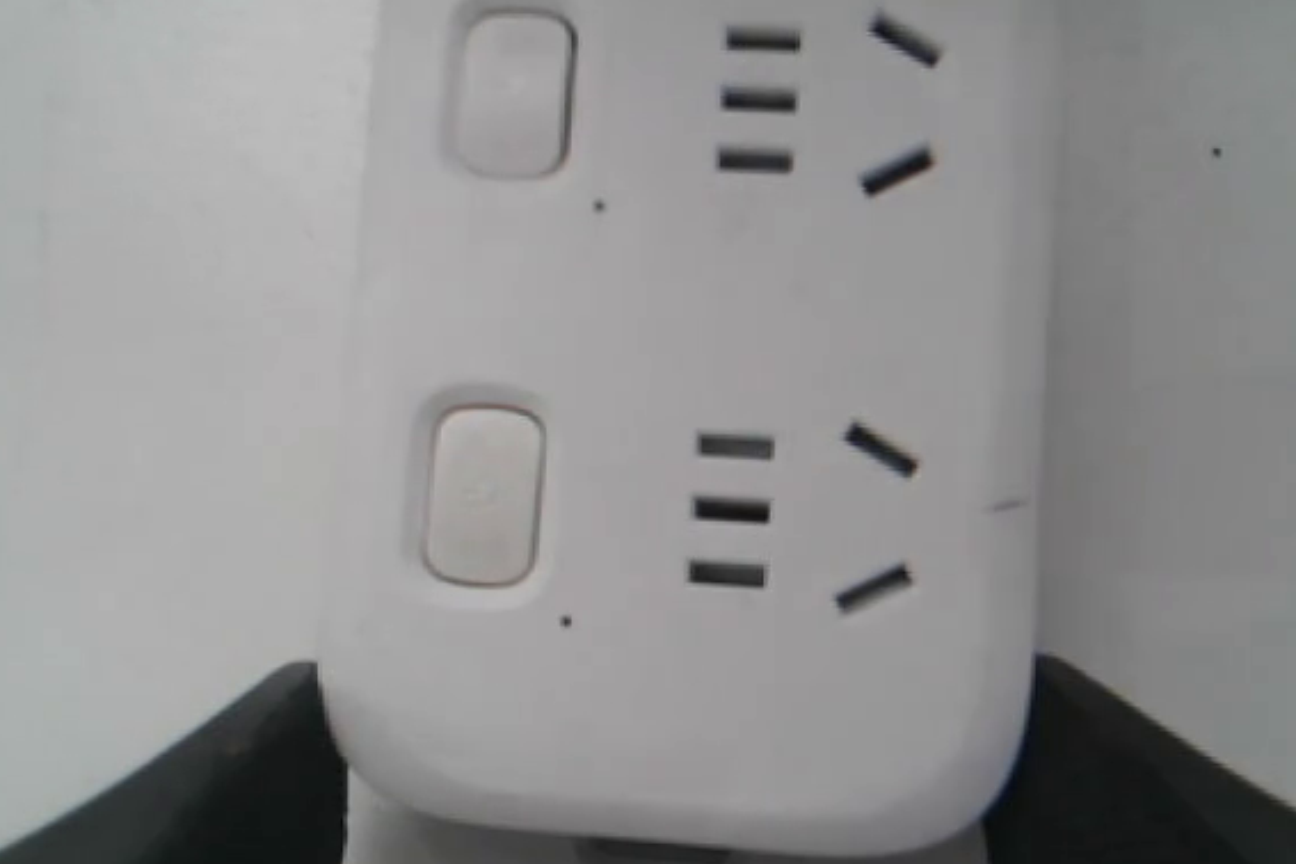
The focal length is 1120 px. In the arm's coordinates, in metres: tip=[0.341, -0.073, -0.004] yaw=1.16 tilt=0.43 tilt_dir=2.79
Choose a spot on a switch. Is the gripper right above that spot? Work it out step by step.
Switch: pixel (520, 51)
Where the gripper would land: (676, 786)
Offset right in the picture ≈ -0.017 m
Offset up in the picture ≈ 0.077 m
Picture right, in the arm's axes = (cos(yaw), sin(yaw)) = (cos(1.16), sin(1.16)) = (0.399, 0.917)
Picture up, in the arm's axes = (-sin(yaw), cos(yaw)) = (-0.917, 0.399)
Move = offset right · picture right + offset up · picture up = -0.017 · (0.399, 0.917) + 0.077 · (-0.917, 0.399) = (-0.077, 0.015) m
Goal = tip + move = (0.341, -0.073) + (-0.077, 0.015) = (0.264, -0.058) m
Distance to move = √((-0.077)² + 0.015²) = 0.078 m
Lined up (within 0.02 m)? 0.078 ≥ 0.02, so no
